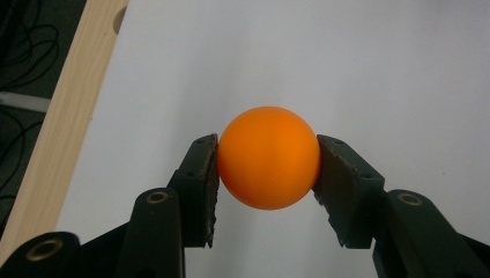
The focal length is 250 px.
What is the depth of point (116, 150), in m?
0.289
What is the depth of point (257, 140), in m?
0.079
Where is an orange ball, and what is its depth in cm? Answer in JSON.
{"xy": [267, 147], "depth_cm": 7.8}
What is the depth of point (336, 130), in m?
0.241
